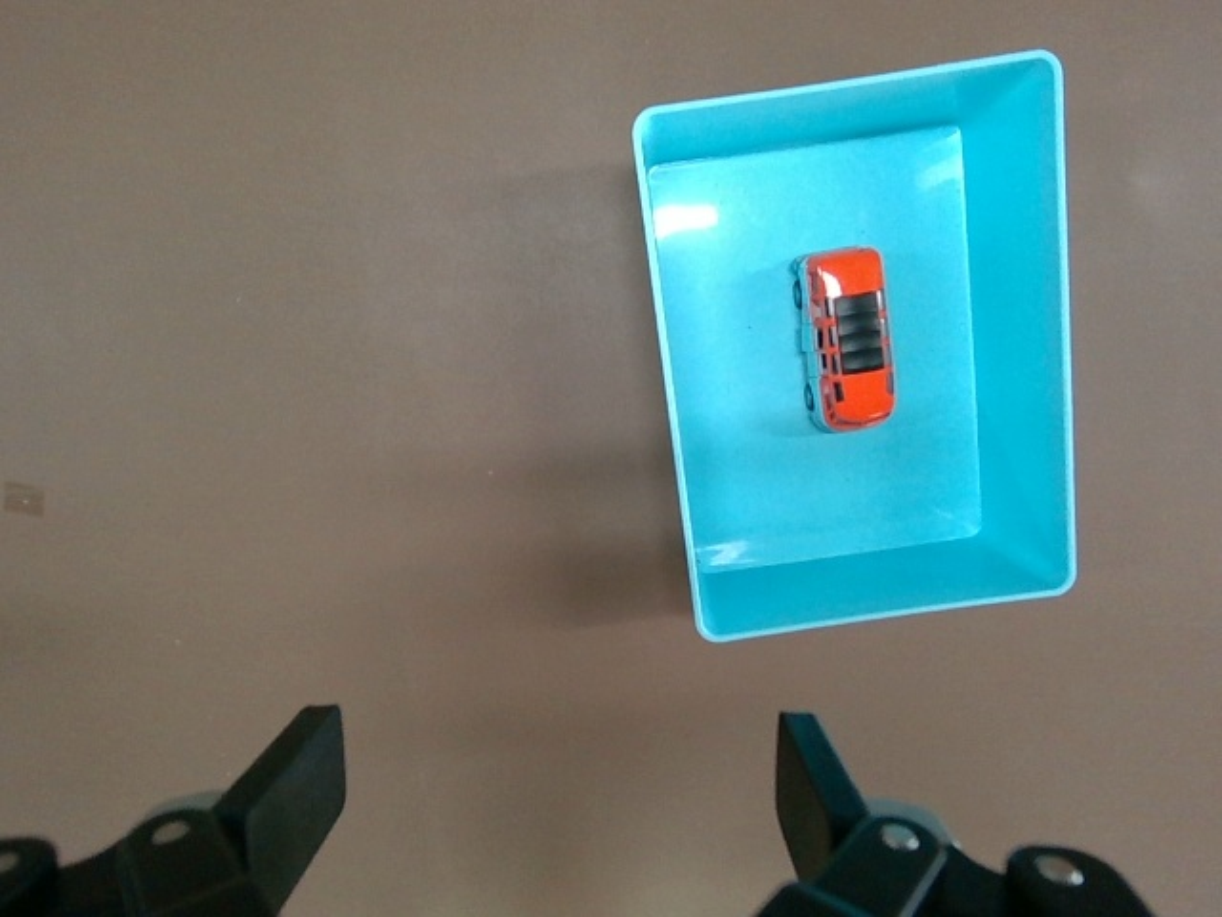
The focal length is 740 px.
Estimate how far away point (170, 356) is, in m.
0.532
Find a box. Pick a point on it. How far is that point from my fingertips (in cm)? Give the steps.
Where the fingertips would meet: at (567, 730), depth: about 16.4 cm
Box: at (860, 591), depth: about 50.6 cm
Forward = object depth - fingertip depth = 50.6 - 16.4 = 34.2 cm
Right of the fingertips: about 17.8 cm
Down from the fingertips: about 2.9 cm
Straight-line distance = sqrt(forward^2 + right^2 + down^2) = sqrt(34.2^2 + 17.8^2 + 2.9^2) = 38.7 cm
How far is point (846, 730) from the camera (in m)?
0.588
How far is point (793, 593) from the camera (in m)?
0.517
